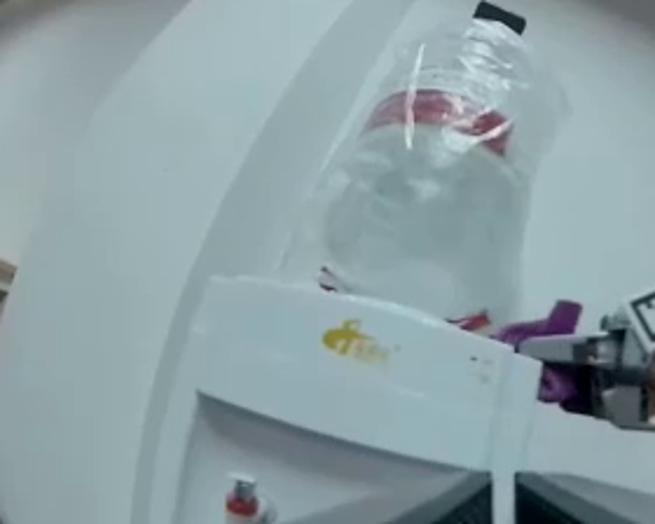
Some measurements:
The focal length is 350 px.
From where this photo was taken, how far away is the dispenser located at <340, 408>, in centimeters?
25.5 cm, roughly.
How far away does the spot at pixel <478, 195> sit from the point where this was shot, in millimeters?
Close to 343 mm.
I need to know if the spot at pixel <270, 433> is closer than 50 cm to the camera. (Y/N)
Y
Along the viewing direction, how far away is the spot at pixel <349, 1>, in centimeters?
78.9 cm, roughly.
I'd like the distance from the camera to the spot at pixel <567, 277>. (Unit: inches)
Estimated at 23.6 in.
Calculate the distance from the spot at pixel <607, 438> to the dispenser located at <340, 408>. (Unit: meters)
0.568 m or so.
